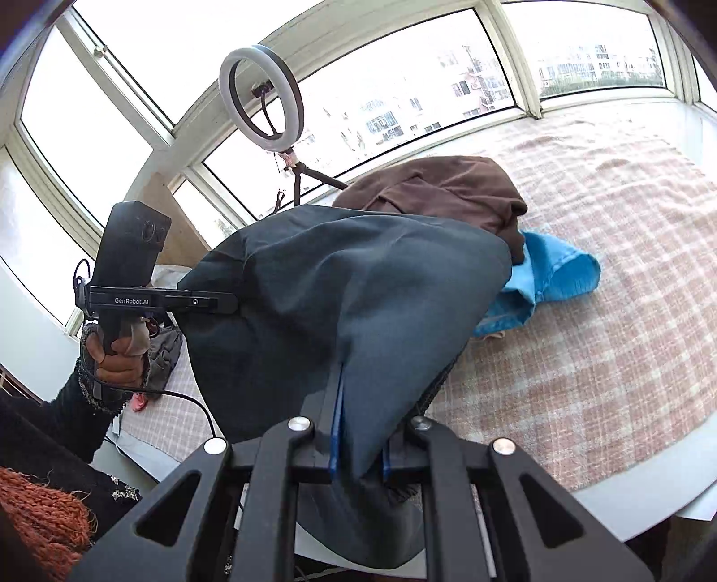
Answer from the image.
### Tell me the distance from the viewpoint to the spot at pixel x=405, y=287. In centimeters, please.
11.0 centimeters

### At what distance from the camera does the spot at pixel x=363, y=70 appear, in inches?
18.5 inches

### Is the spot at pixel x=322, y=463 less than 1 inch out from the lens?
no

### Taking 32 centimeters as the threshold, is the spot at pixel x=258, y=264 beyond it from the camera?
no

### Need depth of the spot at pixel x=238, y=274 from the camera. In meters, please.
0.185 meters

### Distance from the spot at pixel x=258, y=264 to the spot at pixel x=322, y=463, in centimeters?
13.6 centimeters

